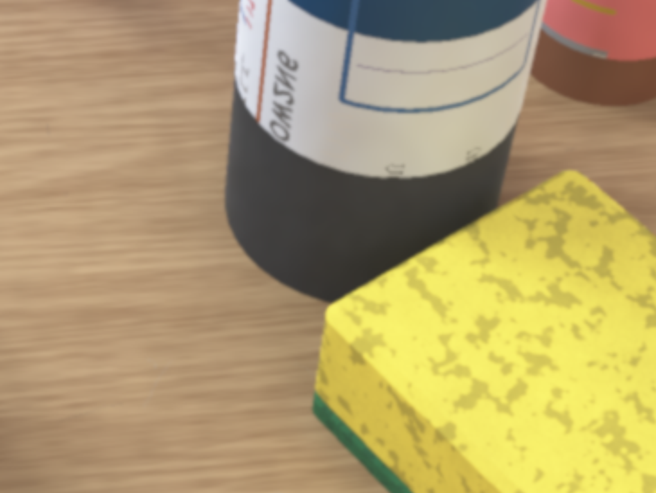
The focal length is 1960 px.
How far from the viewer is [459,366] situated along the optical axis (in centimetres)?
36.6

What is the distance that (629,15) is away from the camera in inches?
17.49

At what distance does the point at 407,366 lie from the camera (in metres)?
0.365

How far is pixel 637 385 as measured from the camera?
368 millimetres

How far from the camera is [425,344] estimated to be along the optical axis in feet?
1.211

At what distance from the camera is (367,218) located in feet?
1.299

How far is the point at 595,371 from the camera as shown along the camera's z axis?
36.9 cm

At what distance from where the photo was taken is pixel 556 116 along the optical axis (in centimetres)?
46.2
